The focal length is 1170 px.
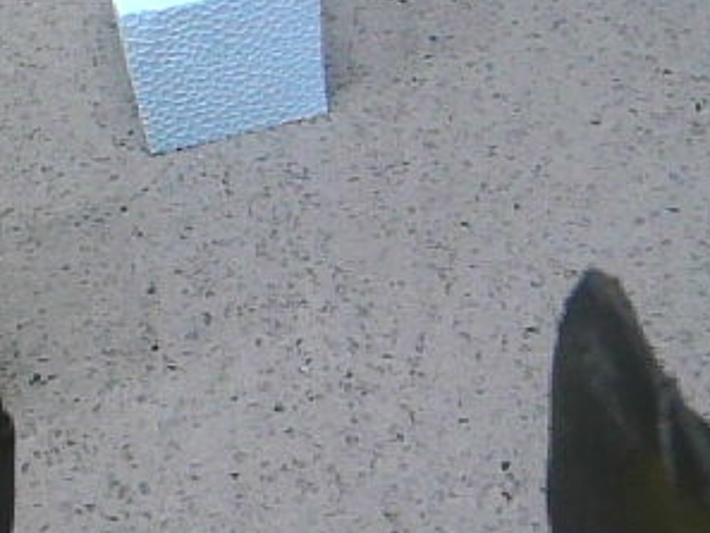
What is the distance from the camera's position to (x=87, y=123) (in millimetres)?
383

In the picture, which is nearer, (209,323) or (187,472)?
(187,472)

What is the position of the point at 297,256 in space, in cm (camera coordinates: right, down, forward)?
(-1.7, -0.3, 34.7)

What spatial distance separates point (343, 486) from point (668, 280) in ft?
0.363

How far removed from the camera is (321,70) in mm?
366

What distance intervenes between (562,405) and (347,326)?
0.716 ft

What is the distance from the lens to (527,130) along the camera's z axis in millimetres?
375

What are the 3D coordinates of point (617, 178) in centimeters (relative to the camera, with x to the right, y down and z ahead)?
(8.0, -2.7, 36.2)

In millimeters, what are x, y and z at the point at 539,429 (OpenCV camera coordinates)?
(47, 42, 313)

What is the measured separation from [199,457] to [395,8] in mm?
182

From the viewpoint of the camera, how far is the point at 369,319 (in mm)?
334

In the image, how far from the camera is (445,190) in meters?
0.361

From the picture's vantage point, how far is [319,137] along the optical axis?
0.376 m

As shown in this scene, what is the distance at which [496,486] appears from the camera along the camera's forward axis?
11.93 inches

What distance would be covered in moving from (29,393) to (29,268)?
43mm

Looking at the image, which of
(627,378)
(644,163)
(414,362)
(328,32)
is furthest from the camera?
(328,32)

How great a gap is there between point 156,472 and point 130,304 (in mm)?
54

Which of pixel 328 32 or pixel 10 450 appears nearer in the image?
pixel 10 450

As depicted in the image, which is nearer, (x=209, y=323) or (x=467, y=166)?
(x=209, y=323)

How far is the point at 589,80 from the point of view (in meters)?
0.386

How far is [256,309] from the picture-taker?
0.336m

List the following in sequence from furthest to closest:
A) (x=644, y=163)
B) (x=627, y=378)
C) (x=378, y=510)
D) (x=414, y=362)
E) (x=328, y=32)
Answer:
(x=328, y=32) > (x=644, y=163) > (x=414, y=362) > (x=378, y=510) > (x=627, y=378)

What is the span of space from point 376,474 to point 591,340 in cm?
20.3
